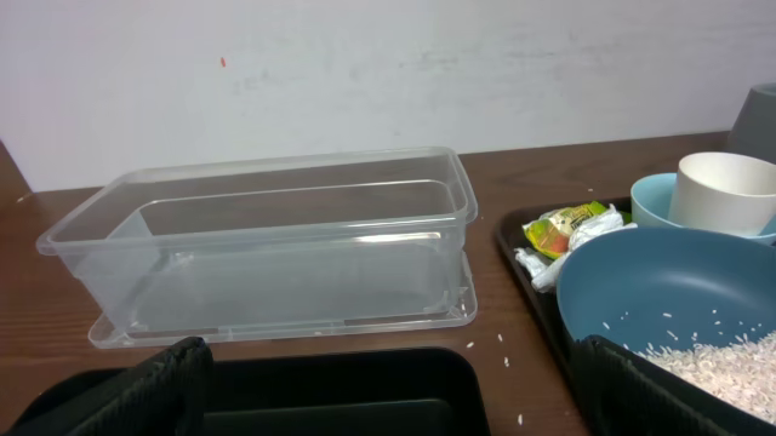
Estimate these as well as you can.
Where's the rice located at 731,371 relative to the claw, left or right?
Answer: right
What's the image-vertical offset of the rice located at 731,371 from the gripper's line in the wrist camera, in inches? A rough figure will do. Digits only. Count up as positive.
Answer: -5
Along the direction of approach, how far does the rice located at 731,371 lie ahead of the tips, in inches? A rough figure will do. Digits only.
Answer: 5
